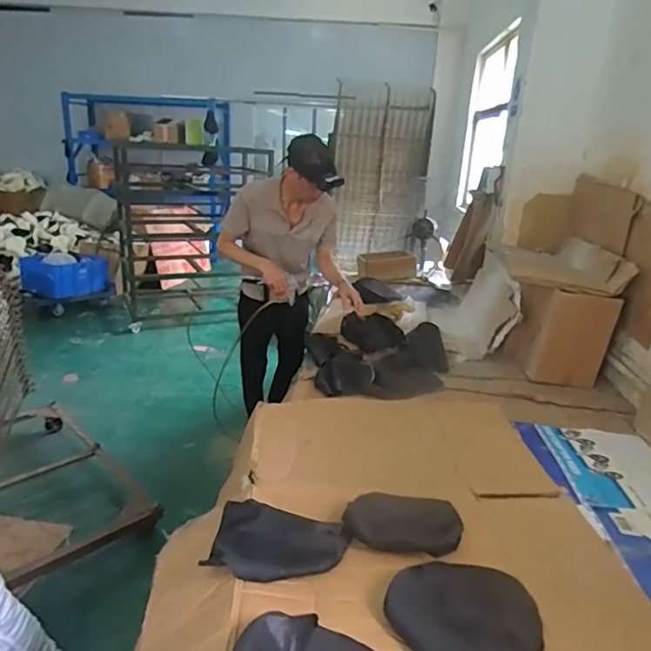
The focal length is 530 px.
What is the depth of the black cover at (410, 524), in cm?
112.5
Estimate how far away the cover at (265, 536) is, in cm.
107.8
